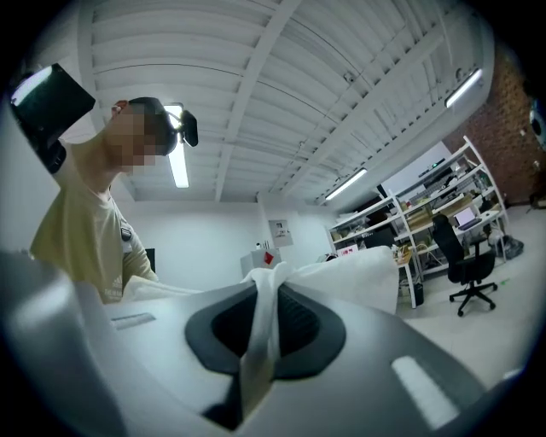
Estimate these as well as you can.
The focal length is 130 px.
the point at column 183, row 171 camera distance	1.51 m.
depth reading for the point at column 180, row 165	1.41 m.
camera-to-point at column 287, row 99 distance	1.45 m.
